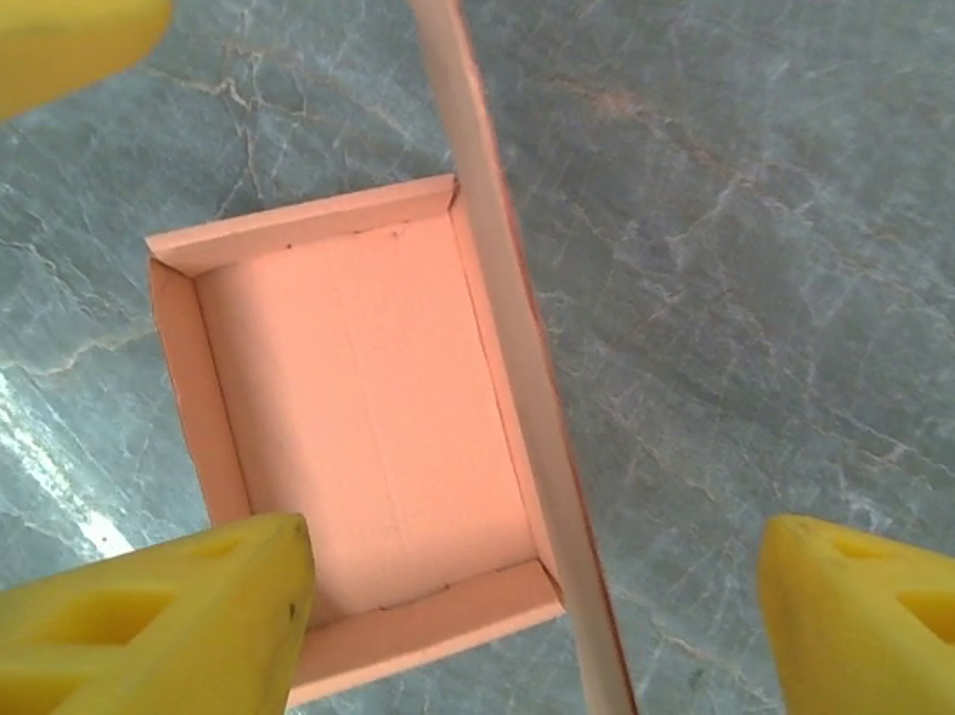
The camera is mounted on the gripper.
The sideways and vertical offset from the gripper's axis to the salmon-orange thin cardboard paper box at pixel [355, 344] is 7cm to the left and 6cm down.
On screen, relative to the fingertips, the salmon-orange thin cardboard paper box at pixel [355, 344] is higher.
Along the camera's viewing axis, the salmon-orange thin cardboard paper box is 26cm out.
